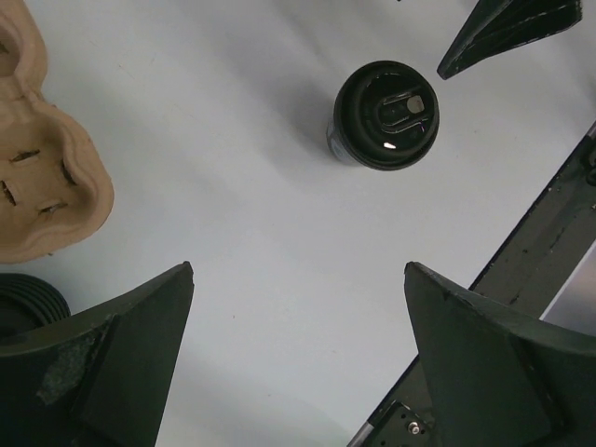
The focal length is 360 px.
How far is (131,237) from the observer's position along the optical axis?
33.5 centimetres

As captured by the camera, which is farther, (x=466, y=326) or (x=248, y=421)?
(x=248, y=421)

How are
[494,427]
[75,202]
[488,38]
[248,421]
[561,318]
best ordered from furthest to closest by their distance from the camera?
[561,318]
[248,421]
[75,202]
[488,38]
[494,427]

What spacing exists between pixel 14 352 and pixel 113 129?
0.31 metres

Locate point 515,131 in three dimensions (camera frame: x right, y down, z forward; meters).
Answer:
(0.274, -0.121, 0.462)

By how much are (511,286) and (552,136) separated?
208mm

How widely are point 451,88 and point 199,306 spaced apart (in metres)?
0.37

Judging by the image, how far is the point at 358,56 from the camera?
0.39m

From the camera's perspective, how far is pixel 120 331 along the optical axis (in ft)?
0.29

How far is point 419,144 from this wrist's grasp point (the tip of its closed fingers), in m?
0.20

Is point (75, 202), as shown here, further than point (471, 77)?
No

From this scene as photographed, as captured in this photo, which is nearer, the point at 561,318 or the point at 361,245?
the point at 361,245

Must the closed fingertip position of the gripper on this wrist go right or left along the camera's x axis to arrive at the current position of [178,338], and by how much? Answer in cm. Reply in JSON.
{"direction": "left", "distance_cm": 4.3}

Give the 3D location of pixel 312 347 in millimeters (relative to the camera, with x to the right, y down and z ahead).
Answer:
(13, 135, 404)

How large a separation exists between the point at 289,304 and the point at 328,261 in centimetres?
6.3

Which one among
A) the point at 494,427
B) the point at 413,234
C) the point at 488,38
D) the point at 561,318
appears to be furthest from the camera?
the point at 561,318

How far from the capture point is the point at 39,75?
0.854ft

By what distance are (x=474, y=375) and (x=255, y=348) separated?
1.054 ft

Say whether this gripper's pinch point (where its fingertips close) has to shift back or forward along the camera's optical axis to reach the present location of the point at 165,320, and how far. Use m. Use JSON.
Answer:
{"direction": "back", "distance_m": 0.030}

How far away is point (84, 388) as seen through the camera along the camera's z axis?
0.07 meters

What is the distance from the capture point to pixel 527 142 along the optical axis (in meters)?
0.47

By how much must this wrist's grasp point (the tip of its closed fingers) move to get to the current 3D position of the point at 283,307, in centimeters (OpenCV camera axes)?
(-1.7, 6.9, 23.9)

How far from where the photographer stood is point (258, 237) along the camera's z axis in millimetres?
373

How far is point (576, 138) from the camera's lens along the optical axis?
0.50m

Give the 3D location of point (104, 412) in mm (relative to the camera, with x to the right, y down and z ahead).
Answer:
(-45, 43, 83)

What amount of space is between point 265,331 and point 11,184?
260mm

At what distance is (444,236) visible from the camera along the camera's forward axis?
1.456 feet
